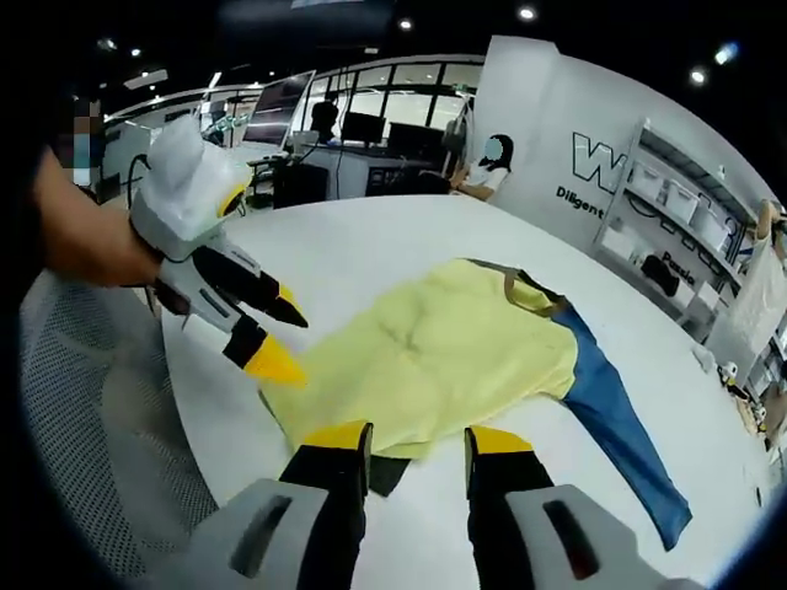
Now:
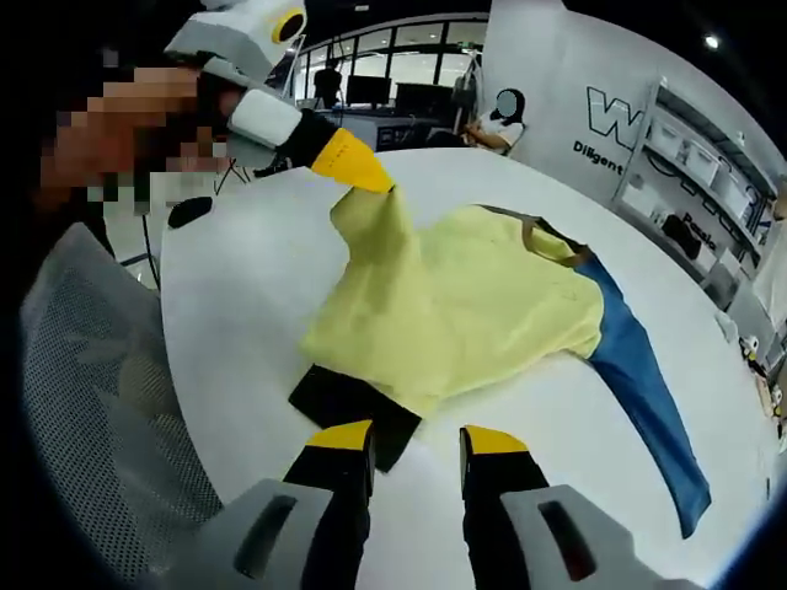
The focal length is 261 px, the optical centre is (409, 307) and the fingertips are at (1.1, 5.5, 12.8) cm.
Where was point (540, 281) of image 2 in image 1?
[519, 331]
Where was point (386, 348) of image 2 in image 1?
[374, 393]
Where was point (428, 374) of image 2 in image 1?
[414, 418]
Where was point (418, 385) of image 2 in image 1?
[405, 429]
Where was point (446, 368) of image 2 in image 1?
[432, 413]
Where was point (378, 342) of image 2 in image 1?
[365, 387]
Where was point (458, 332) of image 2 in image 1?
[443, 379]
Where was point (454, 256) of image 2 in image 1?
[439, 308]
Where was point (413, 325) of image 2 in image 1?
[400, 371]
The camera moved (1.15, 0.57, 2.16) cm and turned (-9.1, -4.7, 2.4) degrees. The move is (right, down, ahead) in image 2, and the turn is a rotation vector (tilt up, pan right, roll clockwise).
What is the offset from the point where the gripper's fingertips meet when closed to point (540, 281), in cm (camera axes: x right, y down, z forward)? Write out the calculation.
Same point in image 1: (519, 331)
Lens distortion: small
With the camera's turn undone = (519, 331) rotated by (9.1, 4.7, -2.4) degrees = (545, 284)
Parallax in x = 545 - 540 = 5 px, too small to triangulate
Depth by eye ≈ 26.6 cm
Right of the camera ≈ 14.8 cm
Down from the camera ≈ -2.9 cm
Offset = (right, down, depth) - fingertips = (14.8, -2.9, 26.6) - (1.1, 5.5, 12.8) = (13.7, -8.4, 13.8) cm
Would the fingertips close on that exact spot? no
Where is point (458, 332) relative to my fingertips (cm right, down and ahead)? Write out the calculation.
Same point in image 1: (443, 379)
Lens distortion: small
With the camera's turn undone = (443, 379) rotated by (9.1, 4.7, -2.4) degrees = (466, 335)
Parallax in x = 466 - 458 = 8 px, too small to triangulate
Depth by eye ≈ 20.9 cm
Right of the camera = (x - centre x) · depth / focal length = (458 - 409) · 20.9 / 261 = 3.9 cm
Down from the camera = (y - centre y) · depth / focal length = (332 - 307) · 20.9 / 261 = 2.0 cm
Offset = (right, down, depth) - fingertips = (3.9, 2.0, 20.9) - (1.1, 5.5, 12.8) = (2.8, -3.5, 8.1) cm
Would the fingertips close on that exact spot? no
